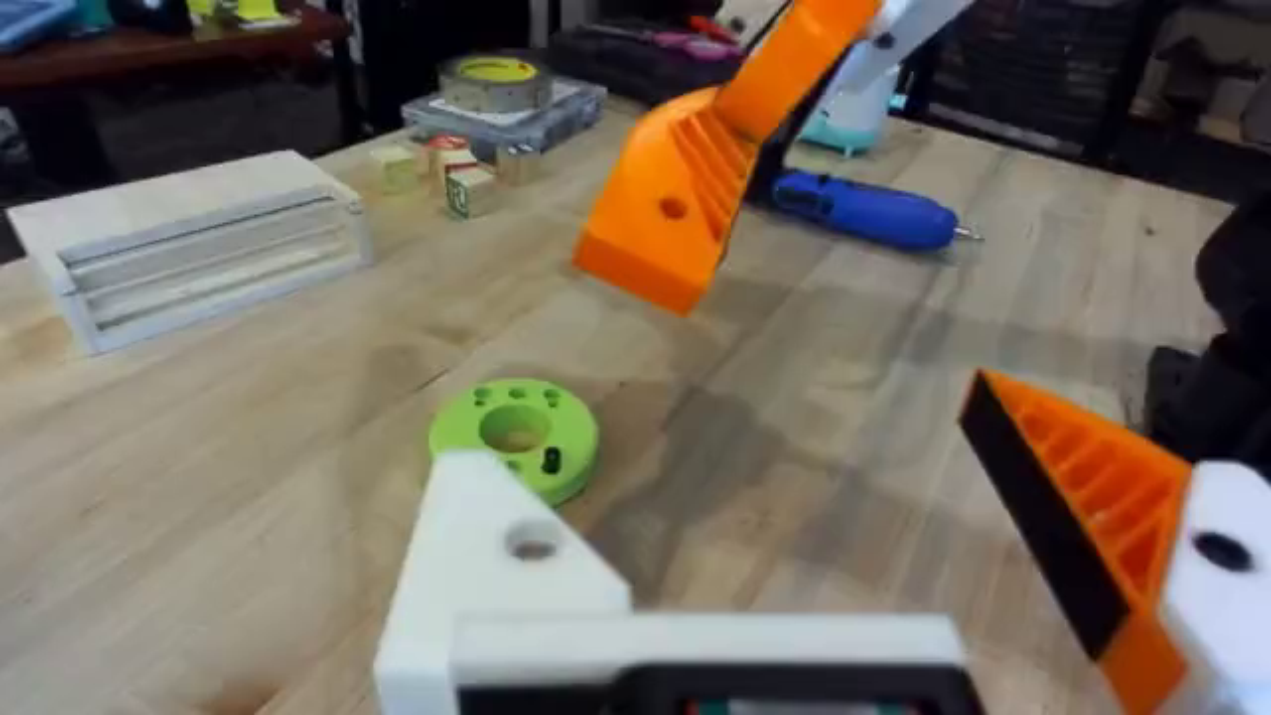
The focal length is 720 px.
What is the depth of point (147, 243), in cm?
45.0
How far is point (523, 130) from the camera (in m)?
0.69
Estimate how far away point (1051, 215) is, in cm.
71.3
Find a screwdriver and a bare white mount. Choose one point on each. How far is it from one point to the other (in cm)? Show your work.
Screwdriver: at (888, 217), depth ≈ 60.6 cm
Bare white mount: at (161, 251), depth ≈ 45.3 cm
Gap across the image ≈ 51.3 cm
Depth gap = 60.6 − 45.3 = 15.3 cm
Total distance = √(gap across the image² + depth gap²) = √(51.3² + 15.3²) = 53.5 cm
